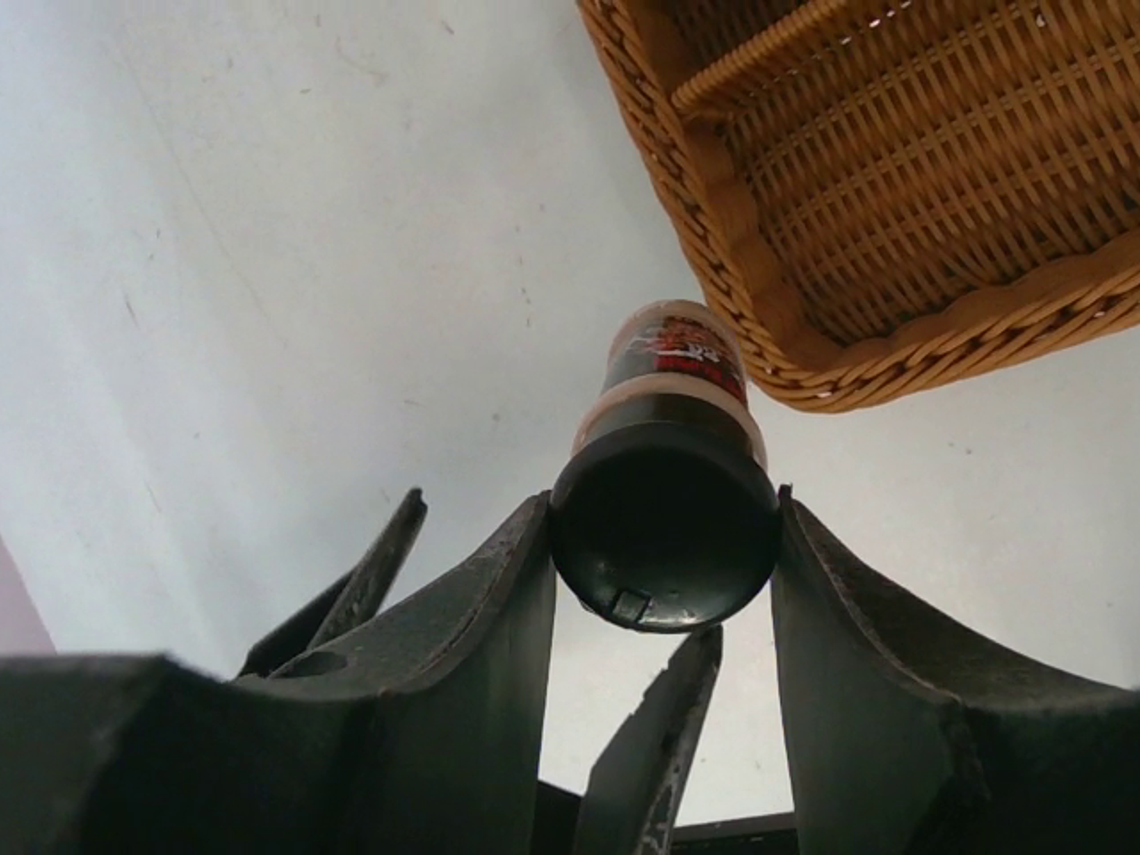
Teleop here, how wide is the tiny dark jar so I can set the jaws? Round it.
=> ~3 centimeters
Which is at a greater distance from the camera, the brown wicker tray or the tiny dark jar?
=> the brown wicker tray
